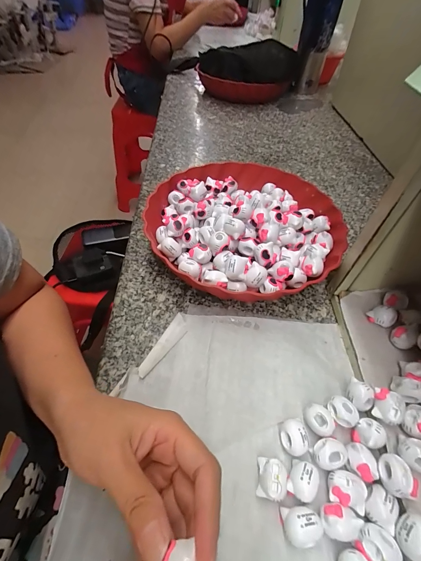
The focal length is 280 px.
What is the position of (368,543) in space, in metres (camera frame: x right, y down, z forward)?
(0.103, 0.171, 0.179)

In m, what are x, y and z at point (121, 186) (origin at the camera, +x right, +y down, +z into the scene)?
(-0.504, -0.529, 1.559)

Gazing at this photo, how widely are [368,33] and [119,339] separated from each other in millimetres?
843

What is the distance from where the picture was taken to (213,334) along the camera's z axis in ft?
0.93

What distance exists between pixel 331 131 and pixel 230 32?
38.98 inches

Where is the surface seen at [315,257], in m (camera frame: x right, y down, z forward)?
(0.114, -0.024, 0.299)

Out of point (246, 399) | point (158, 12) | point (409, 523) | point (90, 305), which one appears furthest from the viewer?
point (158, 12)

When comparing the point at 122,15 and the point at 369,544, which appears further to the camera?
the point at 122,15

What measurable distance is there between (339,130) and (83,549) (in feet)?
2.57

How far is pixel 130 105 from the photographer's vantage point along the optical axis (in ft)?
4.44

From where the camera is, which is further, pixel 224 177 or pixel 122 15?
pixel 122 15

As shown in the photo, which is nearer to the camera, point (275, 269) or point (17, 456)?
point (17, 456)

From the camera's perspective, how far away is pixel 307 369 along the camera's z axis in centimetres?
26.6

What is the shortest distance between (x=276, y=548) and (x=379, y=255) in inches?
9.67

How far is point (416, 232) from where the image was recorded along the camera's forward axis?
0.23 m

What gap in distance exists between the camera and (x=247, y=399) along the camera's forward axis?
24.6cm

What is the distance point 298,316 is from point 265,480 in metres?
0.16

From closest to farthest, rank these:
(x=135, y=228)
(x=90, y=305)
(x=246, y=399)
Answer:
(x=246, y=399) < (x=135, y=228) < (x=90, y=305)

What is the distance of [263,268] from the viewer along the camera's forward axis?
0.953 ft

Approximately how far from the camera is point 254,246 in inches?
11.97

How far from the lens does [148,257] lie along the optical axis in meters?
0.36

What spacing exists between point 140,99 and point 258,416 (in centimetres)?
143.8

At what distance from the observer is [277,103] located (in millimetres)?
717
